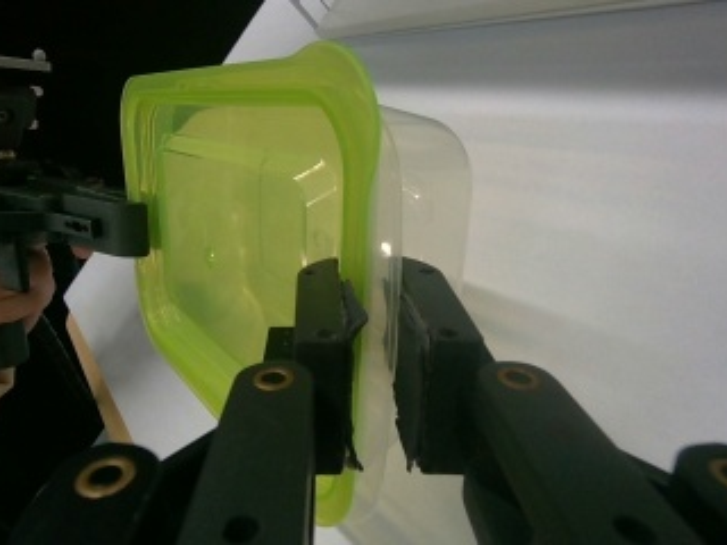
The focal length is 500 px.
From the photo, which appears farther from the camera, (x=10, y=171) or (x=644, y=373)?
(x=10, y=171)

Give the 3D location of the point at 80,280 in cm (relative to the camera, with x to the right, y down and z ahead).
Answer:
(-27.8, 0.8, 46.3)

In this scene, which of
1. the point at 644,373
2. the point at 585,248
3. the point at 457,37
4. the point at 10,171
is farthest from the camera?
the point at 457,37

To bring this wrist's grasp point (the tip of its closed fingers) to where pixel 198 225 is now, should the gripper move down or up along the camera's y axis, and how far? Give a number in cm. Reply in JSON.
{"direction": "up", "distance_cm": 2.5}

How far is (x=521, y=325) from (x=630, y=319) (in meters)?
0.034

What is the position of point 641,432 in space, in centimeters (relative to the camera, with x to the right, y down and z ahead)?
(7.9, 4.6, 14.7)

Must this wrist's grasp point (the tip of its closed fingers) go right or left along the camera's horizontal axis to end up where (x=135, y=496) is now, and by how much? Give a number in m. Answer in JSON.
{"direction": "left", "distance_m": 0.024}

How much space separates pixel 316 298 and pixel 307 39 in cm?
36.0

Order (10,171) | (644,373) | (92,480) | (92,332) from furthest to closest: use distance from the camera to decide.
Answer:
(92,332), (10,171), (644,373), (92,480)

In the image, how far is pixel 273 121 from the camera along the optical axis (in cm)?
16.6

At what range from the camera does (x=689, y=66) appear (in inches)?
7.41

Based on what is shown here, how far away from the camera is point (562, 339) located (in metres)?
0.172

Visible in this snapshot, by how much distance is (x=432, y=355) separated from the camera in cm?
7.5

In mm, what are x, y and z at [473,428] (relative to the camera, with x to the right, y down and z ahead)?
(16, 23, 73)

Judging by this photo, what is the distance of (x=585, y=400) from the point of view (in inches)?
6.26

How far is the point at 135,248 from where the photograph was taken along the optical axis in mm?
212

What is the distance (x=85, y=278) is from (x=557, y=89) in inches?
17.06

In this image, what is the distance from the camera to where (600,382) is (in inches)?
6.25

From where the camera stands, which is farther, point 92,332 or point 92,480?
point 92,332

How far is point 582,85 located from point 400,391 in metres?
0.182

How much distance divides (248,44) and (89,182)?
29.3cm

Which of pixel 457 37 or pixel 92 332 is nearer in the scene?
pixel 457 37

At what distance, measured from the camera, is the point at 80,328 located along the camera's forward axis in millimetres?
413

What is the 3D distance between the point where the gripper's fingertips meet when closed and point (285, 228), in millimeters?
66

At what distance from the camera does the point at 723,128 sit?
17.1 centimetres

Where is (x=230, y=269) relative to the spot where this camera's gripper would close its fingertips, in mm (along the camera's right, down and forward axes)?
(-52, -8, 78)

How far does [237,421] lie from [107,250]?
6.95 inches
